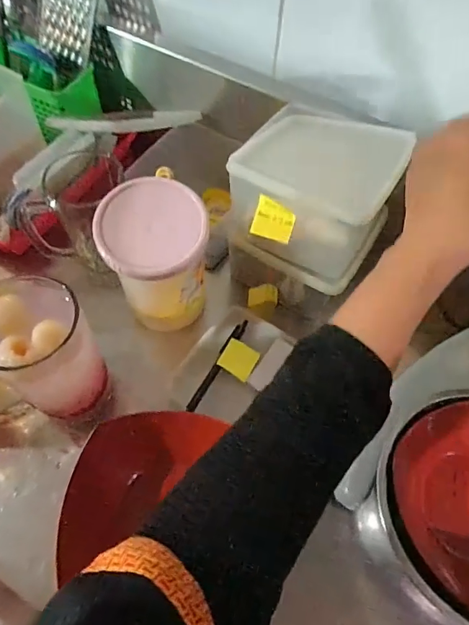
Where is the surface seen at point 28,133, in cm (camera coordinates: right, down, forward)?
(-26.6, -23.1, 56.9)

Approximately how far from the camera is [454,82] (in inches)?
17.26

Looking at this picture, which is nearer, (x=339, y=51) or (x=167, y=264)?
(x=167, y=264)

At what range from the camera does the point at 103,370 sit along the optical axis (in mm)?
443

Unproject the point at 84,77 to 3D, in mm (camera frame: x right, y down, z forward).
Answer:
(-192, -301, 565)

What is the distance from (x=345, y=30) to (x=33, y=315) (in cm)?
40.8

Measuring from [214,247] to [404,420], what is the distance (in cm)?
29.4

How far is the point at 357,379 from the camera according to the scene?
0.274m

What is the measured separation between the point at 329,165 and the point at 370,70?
0.114 m

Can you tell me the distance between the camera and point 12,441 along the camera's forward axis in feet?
1.725

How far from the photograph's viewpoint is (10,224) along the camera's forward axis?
1.624 feet

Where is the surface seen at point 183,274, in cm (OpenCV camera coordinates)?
(-5.1, -3.8, 44.3)

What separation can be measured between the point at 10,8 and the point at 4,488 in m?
0.587

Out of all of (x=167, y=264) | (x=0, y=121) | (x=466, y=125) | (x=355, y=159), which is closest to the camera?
(x=466, y=125)

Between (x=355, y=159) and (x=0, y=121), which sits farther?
(x=0, y=121)

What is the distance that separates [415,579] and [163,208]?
381mm

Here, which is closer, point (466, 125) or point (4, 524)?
point (466, 125)

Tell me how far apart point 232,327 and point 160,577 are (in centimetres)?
34.2

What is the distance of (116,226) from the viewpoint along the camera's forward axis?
40.3 centimetres

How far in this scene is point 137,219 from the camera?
0.404 meters

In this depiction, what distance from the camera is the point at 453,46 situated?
424mm

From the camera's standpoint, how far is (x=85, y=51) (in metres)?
0.557

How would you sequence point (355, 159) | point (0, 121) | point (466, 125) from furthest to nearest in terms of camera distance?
point (0, 121), point (355, 159), point (466, 125)
